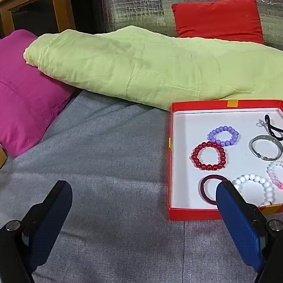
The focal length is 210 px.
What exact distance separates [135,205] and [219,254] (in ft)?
0.442

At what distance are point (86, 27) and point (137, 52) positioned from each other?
553 mm

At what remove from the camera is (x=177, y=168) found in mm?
330

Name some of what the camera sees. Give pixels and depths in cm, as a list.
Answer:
- open red tray (226, 103): 42.2 cm
- green quilt (176, 67): 45.1 cm
- magenta pillow (8, 94): 41.8 cm
- red cushion (219, 21): 75.6 cm

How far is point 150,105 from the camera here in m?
0.468

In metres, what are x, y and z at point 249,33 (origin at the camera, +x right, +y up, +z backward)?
(0.475, 0.464, -0.728)

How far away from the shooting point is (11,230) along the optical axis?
2.63 inches

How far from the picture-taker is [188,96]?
439 mm

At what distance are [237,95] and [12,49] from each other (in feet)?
2.074

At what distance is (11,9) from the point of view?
71.8cm

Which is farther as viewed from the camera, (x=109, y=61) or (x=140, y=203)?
(x=109, y=61)

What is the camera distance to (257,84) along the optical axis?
1.419 ft

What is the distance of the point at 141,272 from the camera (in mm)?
210

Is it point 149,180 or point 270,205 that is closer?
point 270,205

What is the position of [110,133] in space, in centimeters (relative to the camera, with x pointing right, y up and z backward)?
(-6.4, 1.6, -42.7)

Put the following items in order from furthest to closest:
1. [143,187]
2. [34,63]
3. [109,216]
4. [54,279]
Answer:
[34,63], [143,187], [109,216], [54,279]

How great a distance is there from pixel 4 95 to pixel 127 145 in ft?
1.066

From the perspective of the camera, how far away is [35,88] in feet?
1.492
